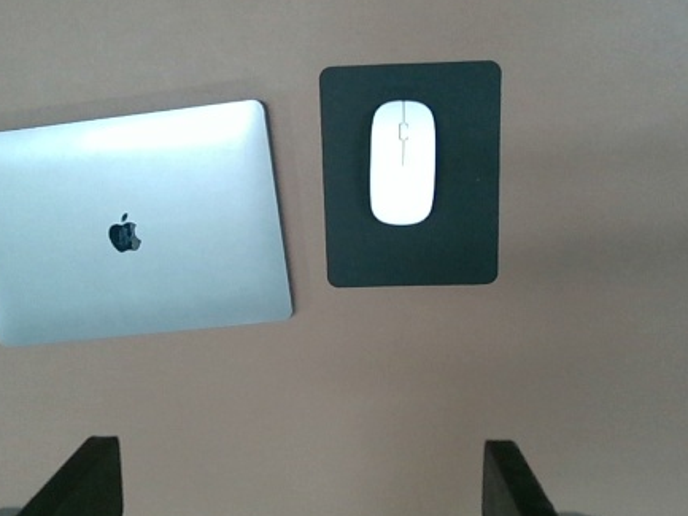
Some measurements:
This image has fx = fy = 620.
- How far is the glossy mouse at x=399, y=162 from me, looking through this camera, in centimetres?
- 54.9 cm
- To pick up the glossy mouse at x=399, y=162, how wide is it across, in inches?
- 2.2 in
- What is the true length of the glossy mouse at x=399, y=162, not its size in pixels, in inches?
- 4.4 in
